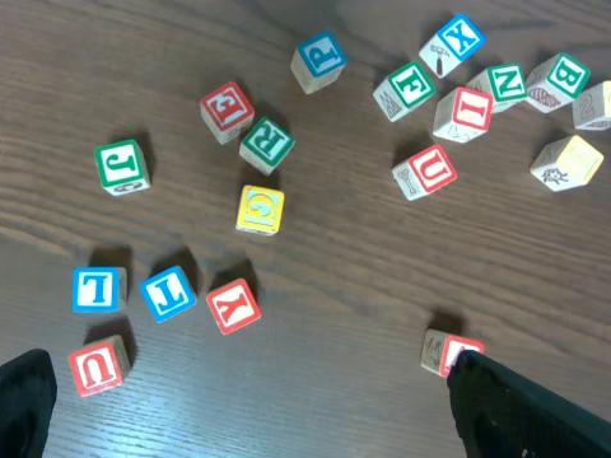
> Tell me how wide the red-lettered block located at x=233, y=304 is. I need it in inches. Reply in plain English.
I'd say 1.2 inches.
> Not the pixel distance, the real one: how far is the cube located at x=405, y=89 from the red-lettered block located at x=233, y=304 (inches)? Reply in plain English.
I'd say 8.1 inches.
